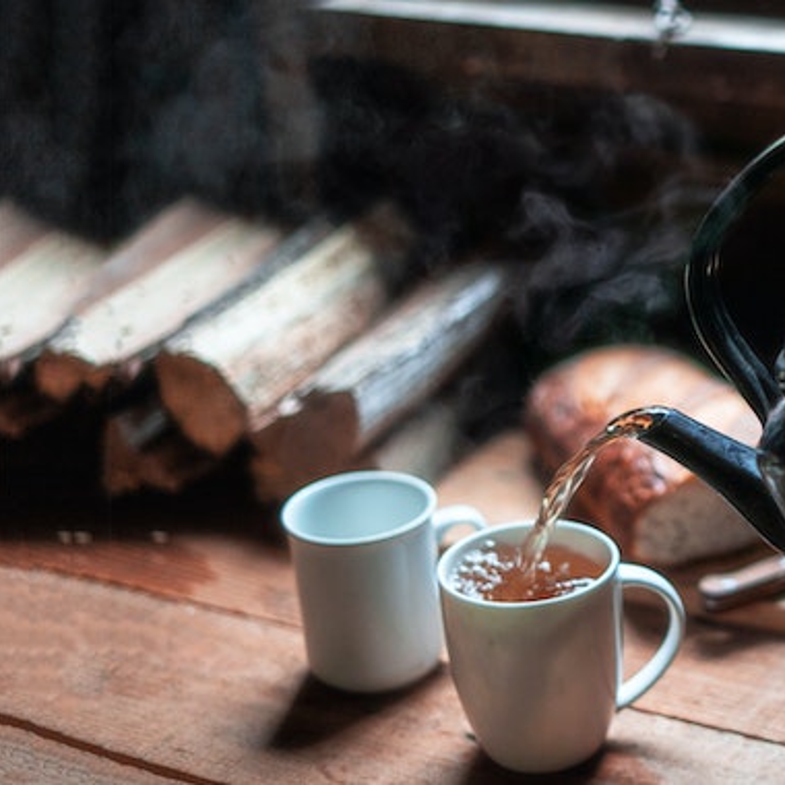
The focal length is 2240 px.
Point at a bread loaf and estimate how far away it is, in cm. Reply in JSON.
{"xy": [633, 465], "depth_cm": 129.5}
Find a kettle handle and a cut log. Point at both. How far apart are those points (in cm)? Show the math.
Kettle handle: pixel (734, 209), depth: about 91.8 cm
Cut log: pixel (374, 381), depth: about 136.1 cm
Offset in the image plane: about 22.4 cm
Depth offset = 136.1 - 91.8 = 44.3 cm
Total distance = sqrt(offset in the image plane^2 + depth offset^2) = sqrt(22.4^2 + 44.3^2) = 49.6 cm
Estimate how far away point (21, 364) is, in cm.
135.9
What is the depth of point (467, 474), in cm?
143.1
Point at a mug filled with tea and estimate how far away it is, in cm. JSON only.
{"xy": [546, 639], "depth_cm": 106.8}
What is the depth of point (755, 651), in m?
1.221
